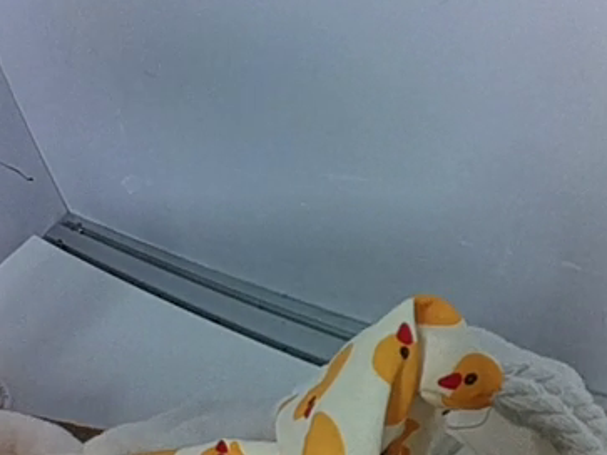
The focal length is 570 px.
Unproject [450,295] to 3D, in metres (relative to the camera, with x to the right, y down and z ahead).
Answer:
(0.091, 0.043, 0.347)

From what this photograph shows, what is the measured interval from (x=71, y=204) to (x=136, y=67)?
28.4 centimetres

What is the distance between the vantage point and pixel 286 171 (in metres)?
0.36

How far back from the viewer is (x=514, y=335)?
1.103 feet

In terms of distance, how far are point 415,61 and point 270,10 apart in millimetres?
86

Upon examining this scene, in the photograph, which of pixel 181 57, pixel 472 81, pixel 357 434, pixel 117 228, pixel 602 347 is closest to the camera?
pixel 357 434

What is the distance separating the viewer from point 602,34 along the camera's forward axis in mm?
198

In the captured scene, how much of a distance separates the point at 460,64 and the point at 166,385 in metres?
0.29

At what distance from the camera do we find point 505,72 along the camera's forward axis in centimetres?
23.6

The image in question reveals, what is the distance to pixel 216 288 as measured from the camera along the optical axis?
0.48 metres

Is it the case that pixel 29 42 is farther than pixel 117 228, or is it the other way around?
pixel 117 228

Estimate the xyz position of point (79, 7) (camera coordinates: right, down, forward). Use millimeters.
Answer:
(-170, -160, 386)

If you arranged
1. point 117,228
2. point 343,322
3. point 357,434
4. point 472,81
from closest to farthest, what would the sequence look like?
point 357,434
point 472,81
point 343,322
point 117,228

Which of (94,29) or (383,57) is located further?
(94,29)

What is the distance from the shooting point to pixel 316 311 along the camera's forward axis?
0.43 meters

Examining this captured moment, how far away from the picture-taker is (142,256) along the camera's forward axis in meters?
0.53

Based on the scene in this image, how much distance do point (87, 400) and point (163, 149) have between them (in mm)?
197

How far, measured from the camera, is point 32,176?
1.921ft

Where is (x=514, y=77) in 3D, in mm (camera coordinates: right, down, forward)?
(92, -66, 234)

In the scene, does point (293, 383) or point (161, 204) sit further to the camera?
point (161, 204)

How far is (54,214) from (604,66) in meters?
0.58

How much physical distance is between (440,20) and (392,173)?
97 millimetres

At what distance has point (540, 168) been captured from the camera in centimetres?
25.5
